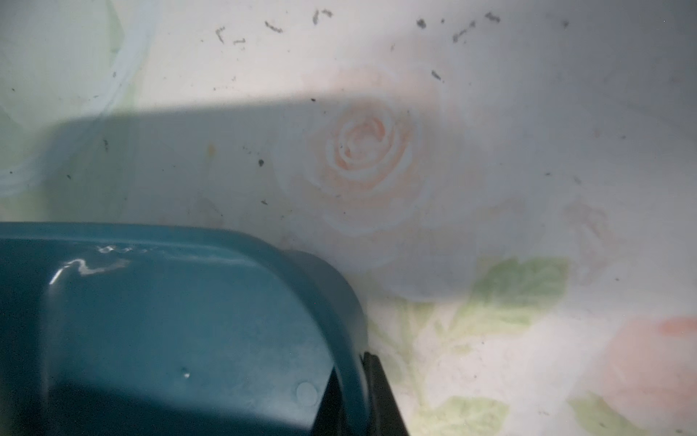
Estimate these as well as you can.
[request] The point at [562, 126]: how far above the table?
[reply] 0mm
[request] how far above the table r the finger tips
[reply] 36mm
